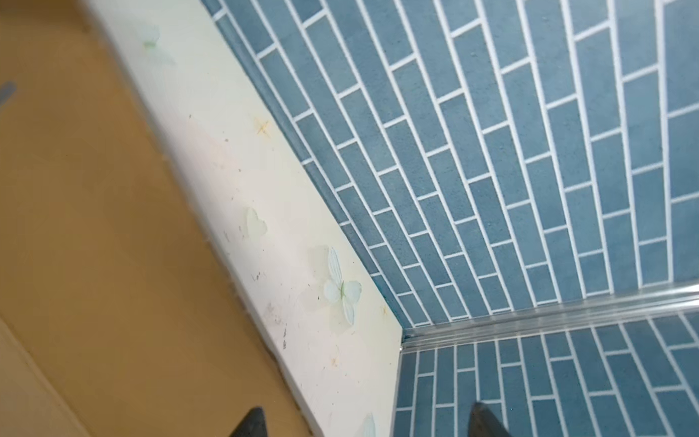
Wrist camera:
Query: Checking: how far is the spot at <246, 264> from my camera right now? Reply in plain English.
Result: It's roughly 15.2 inches from the lens.
Query: distance from the spot at <311, 336> to the spot at <351, 4>? Reply in plain English.
Result: Estimated: 15.6 inches.
Query: How far away from the viewer does the spot at <492, 219> sit? Reply in plain English.
Result: It's 21.5 inches away.
